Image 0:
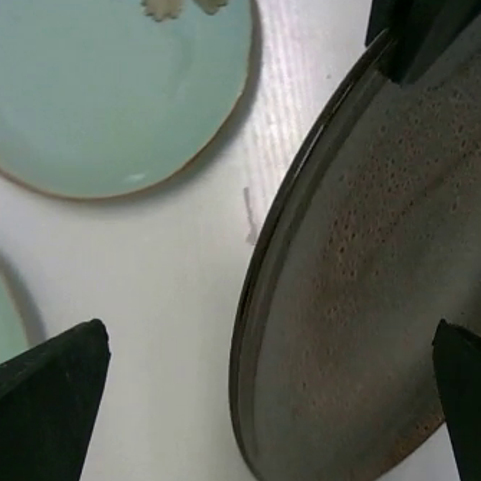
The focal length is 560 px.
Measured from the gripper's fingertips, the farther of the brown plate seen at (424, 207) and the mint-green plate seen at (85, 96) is the mint-green plate.
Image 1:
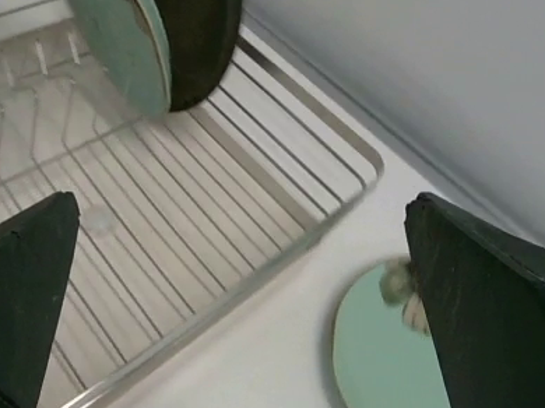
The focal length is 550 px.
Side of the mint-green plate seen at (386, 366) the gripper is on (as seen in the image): left
